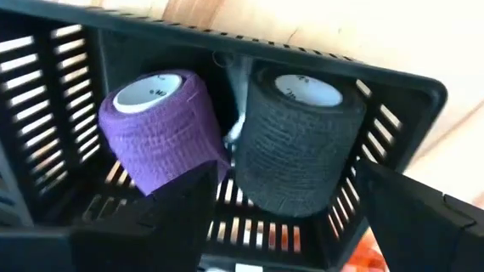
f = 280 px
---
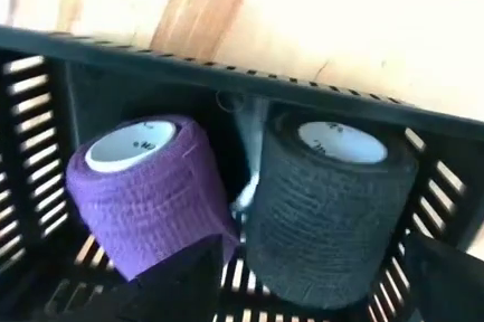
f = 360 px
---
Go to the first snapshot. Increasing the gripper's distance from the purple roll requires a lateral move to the right.
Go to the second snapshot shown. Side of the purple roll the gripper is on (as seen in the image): right
